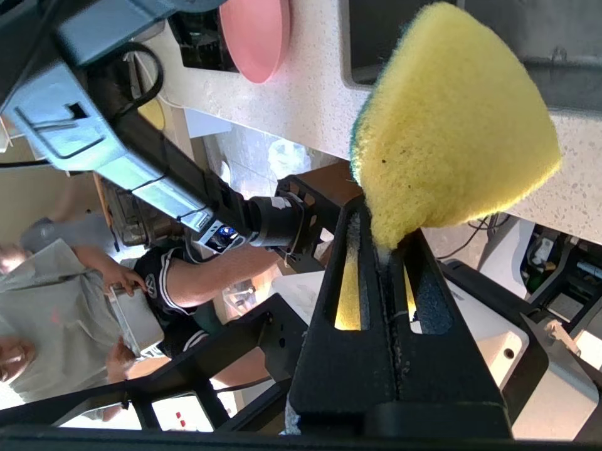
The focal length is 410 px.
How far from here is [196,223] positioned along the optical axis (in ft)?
1.85

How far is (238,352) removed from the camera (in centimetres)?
36.6

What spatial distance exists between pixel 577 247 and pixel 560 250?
1.71 inches

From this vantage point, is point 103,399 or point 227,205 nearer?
point 103,399

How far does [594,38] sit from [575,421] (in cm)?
42.7

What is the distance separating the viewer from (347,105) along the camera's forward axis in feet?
1.75

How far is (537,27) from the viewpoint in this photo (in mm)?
488

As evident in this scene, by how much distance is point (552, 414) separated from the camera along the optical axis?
390 millimetres

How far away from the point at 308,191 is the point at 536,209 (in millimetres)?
433

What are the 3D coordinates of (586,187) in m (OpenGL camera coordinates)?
(0.233, 0.031, -0.305)

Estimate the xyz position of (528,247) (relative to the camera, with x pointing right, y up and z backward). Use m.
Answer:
(0.633, -0.061, -1.059)

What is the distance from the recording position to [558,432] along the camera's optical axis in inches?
14.99

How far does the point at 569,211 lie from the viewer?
1.060ft

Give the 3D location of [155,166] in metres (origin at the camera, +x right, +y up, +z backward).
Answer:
(-0.156, 0.064, -0.449)

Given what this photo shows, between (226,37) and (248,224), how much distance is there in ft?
1.08

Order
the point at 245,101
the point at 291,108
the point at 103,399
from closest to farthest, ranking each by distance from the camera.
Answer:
the point at 103,399, the point at 291,108, the point at 245,101

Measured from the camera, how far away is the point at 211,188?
56.3 centimetres

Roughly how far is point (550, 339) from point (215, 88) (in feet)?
2.58

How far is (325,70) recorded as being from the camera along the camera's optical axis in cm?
55.0

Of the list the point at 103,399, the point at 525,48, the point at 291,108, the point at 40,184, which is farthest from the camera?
the point at 40,184

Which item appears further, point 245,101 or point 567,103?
point 245,101

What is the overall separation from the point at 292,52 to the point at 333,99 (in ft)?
0.37

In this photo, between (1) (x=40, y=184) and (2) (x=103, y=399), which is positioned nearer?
(2) (x=103, y=399)
